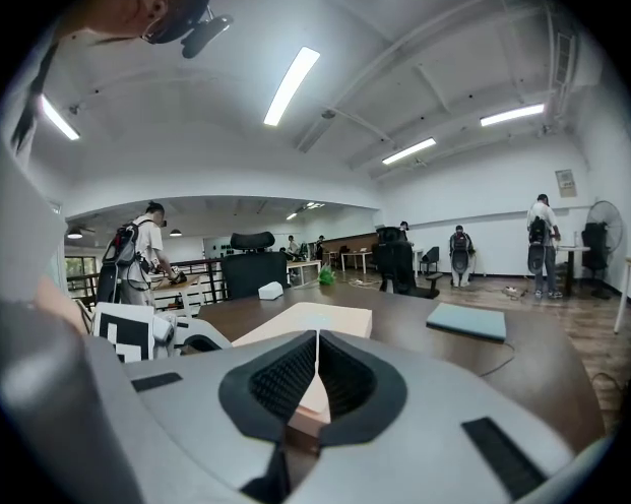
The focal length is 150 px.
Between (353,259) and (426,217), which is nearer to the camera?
(426,217)

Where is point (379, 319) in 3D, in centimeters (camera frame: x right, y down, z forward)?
(20.4, 21.4, 44.2)

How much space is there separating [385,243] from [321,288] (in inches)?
31.06

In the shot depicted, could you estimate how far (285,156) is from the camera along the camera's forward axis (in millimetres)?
3187

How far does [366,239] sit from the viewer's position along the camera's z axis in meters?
5.537

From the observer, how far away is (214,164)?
2452 millimetres

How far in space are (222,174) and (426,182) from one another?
4.901 m

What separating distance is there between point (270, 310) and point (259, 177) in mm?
3066

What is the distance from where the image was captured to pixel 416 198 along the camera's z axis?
12.373 ft

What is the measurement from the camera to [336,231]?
5.773 metres

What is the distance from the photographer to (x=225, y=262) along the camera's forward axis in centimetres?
101.7

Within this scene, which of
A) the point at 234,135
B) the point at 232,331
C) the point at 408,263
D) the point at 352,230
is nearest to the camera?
the point at 232,331

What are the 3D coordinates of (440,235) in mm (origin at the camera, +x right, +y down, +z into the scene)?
(3331, -464, 3417)

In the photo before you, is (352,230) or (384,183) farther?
(352,230)

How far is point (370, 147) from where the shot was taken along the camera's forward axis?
339.5cm

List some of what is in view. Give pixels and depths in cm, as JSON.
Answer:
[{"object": "folder", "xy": [315, 323], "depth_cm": 36.1}]

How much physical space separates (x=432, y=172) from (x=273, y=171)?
13.131 ft

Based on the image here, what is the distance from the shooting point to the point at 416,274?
12.398 feet
